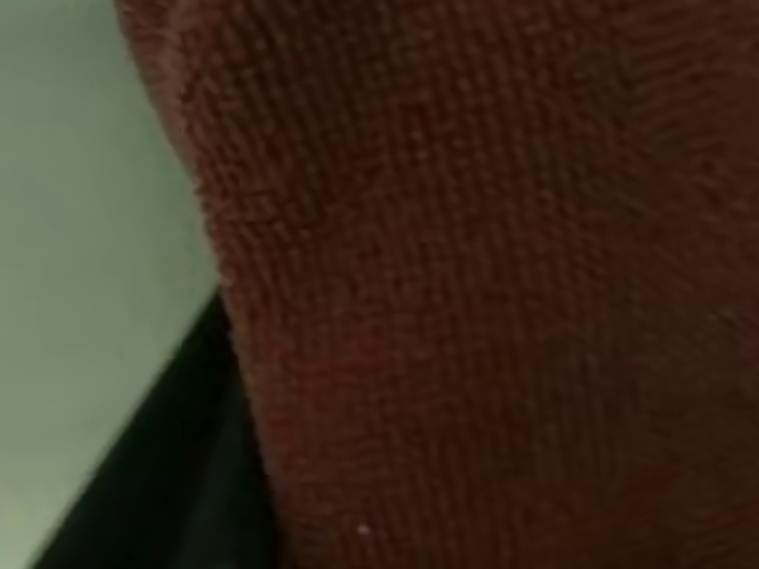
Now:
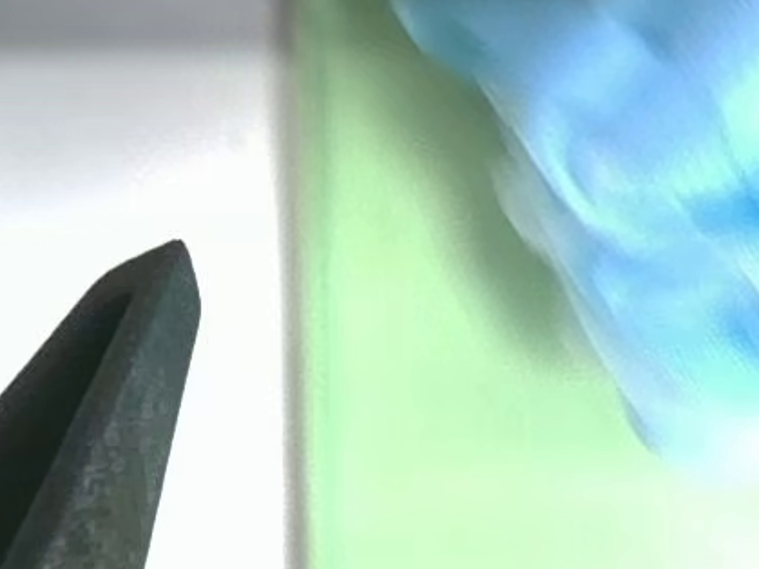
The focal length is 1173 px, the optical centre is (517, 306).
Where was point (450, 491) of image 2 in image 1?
out of view
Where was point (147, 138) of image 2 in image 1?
out of view
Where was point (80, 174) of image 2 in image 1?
out of view
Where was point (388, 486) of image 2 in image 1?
out of view
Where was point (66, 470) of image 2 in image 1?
on the gripper
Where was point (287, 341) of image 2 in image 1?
out of view
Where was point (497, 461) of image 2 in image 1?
out of view
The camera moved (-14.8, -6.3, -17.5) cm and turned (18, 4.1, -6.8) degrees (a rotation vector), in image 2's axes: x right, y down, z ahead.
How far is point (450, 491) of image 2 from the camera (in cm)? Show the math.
In image 1: out of view, so can't triangulate
Estimated depth ~ 30.5 cm
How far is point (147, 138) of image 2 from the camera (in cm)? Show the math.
In image 1: out of view, so can't triangulate
Estimated depth ~ 29.5 cm
